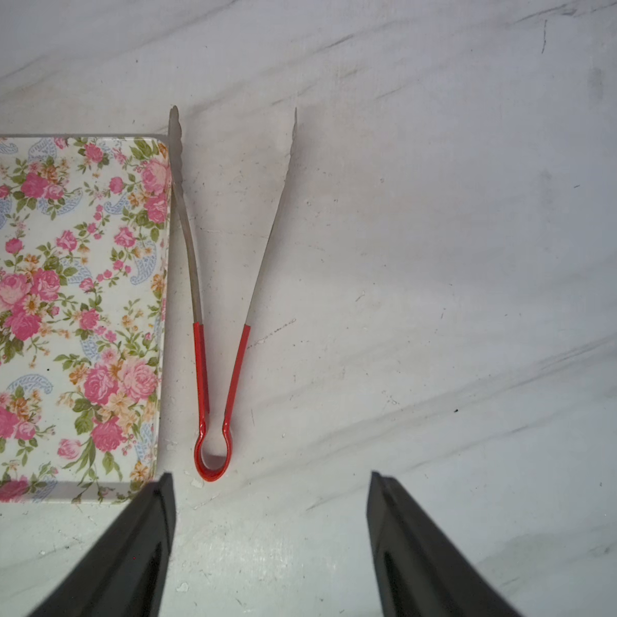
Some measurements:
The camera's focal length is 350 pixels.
Work out how far the floral tray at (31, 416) is from the camera's viewpoint. No need to be exact. -> 30 cm
